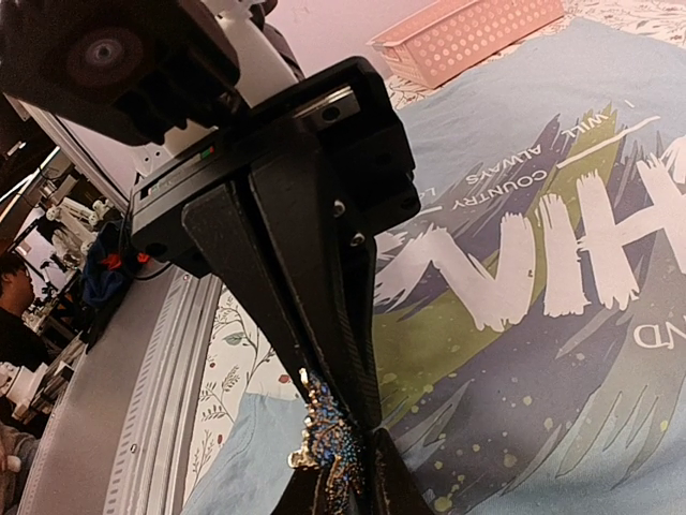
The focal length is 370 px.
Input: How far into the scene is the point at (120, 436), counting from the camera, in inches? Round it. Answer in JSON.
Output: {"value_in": 13}
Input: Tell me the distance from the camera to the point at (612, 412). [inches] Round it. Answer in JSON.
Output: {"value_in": 4}
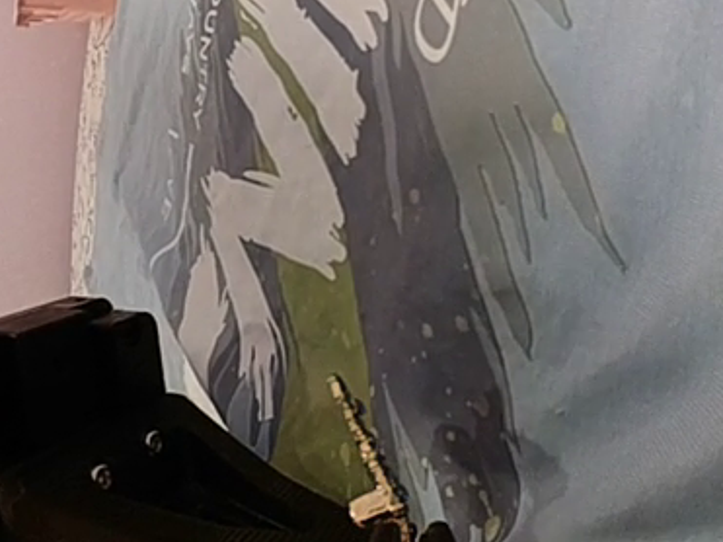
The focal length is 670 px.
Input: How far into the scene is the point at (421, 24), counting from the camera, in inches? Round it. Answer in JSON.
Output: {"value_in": 5}
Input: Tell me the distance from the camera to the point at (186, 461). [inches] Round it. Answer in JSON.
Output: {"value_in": 7}
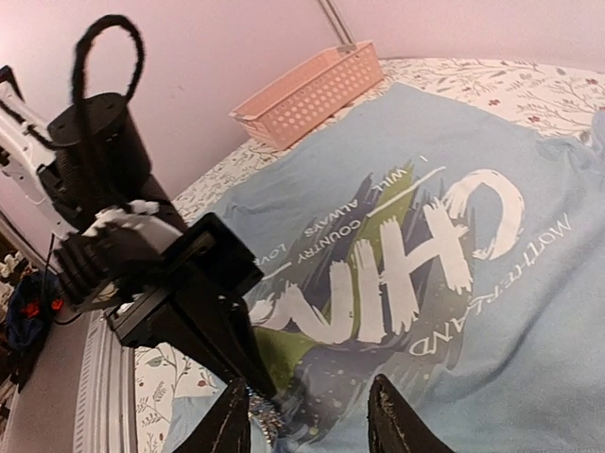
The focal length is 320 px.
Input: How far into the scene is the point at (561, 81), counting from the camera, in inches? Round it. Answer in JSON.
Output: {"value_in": 12}
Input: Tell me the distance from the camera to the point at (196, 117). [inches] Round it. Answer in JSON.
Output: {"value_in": 29}
